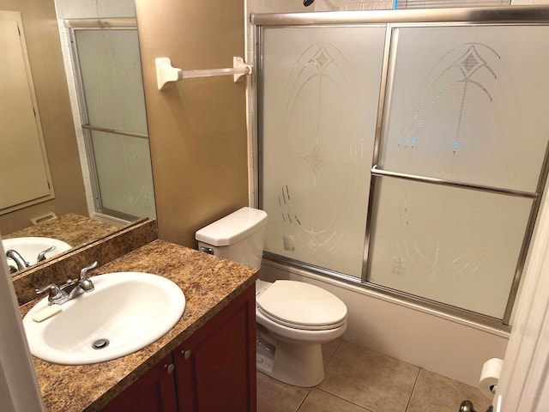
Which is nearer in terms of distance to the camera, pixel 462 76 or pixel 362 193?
pixel 462 76

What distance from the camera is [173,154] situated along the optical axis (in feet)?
6.03

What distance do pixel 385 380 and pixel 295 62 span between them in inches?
68.4

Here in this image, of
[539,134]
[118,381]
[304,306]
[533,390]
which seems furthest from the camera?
[304,306]

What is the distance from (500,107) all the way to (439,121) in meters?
0.25

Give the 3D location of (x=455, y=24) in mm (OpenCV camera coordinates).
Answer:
(752, -755, 1742)

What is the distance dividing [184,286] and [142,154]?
0.61 metres

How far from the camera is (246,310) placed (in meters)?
1.56

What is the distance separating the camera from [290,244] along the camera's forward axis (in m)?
2.55

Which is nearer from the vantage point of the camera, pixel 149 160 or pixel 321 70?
pixel 149 160

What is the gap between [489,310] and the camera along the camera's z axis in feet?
6.70

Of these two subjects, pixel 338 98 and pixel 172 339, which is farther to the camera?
pixel 338 98

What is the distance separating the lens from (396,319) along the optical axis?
2.29 m

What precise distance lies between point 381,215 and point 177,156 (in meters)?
1.07

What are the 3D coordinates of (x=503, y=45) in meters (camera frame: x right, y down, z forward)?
(0.92, -0.65, 1.69)

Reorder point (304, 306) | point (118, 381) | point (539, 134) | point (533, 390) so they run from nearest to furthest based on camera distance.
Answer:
1. point (533, 390)
2. point (118, 381)
3. point (539, 134)
4. point (304, 306)

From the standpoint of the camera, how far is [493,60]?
1.72 meters

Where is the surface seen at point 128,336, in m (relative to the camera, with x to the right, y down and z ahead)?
(-0.46, 0.41, 1.32)

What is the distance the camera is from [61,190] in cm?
143

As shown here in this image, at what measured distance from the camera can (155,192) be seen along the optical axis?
5.85 feet

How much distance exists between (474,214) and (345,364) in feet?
3.49

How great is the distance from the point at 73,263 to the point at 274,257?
4.52 ft

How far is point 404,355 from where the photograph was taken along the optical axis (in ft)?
7.61
